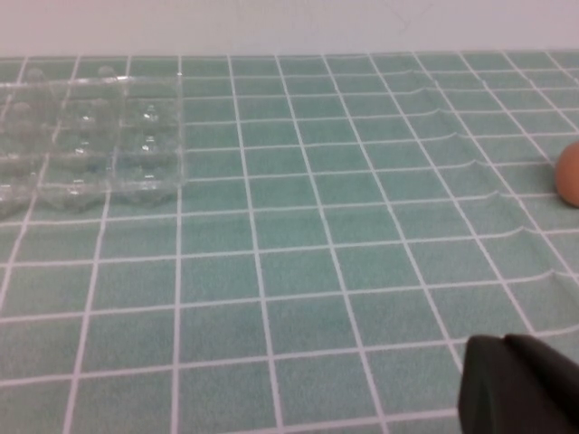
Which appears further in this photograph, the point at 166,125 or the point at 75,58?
the point at 75,58

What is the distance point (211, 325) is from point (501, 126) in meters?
0.302

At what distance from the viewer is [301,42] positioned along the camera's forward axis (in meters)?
0.522

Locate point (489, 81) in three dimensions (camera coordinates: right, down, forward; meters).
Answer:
(0.191, -0.130, 0.503)

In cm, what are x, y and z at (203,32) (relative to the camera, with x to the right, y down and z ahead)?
(-7.2, -17.6, 50.4)

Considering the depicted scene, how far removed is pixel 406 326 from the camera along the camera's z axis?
292 mm

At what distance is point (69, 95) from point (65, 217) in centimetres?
15.0

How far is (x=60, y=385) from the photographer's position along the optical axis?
256mm

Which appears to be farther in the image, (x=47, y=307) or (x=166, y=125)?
(x=166, y=125)

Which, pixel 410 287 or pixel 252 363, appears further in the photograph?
pixel 410 287

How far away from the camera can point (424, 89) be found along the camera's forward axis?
487mm

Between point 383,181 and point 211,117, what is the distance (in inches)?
5.86

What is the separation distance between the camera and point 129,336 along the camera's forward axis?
0.913 ft

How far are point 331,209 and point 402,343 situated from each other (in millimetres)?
110

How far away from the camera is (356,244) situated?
338 millimetres

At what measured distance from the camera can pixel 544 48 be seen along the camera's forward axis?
0.557m

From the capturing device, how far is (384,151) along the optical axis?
0.415 metres
